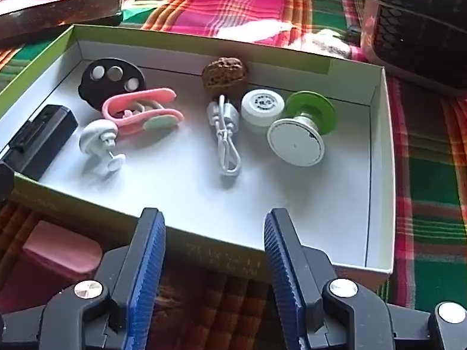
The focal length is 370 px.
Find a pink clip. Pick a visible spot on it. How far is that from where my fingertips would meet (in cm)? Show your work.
Where the fingertips would meet: pixel (213, 228), depth ~ 12.9 cm
Pink clip: pixel (139, 110), depth ~ 23.4 cm
Ahead = object depth - fingertip depth = 23.4 - 12.9 = 10.5 cm
Right of the fingertips ~ -4.7 cm
Down from the fingertips ~ -4.7 cm
Total distance = sqrt(ahead**2 + right**2 + down**2) = sqrt(10.5**2 + (-4.7)**2 + (-4.7)**2) = 12.4 cm
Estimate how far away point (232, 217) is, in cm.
19.2
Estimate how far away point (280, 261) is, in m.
0.094
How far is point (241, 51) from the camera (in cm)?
25.3
